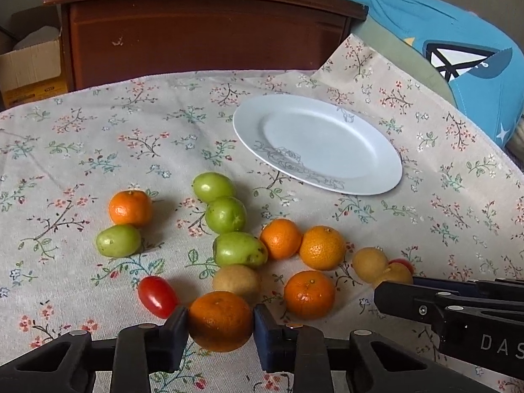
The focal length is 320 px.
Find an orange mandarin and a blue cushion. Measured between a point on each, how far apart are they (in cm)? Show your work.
Orange mandarin: pixel (220, 321), depth ≈ 13.4 cm
Blue cushion: pixel (454, 47), depth ≈ 27.9 cm
Offset in the image plane ≈ 42.9 cm
Depth offset = 27.9 - 13.4 = 14.5 cm
Straight-line distance = √(offset in the image plane² + depth offset²) = √(42.9² + 14.5²) = 45.3 cm
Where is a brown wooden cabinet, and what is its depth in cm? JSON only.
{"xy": [206, 26], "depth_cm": 37.0}
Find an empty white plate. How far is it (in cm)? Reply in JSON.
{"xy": [315, 144], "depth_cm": 34.2}
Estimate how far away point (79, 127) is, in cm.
32.4
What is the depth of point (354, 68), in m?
0.439
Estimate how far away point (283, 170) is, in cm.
27.9
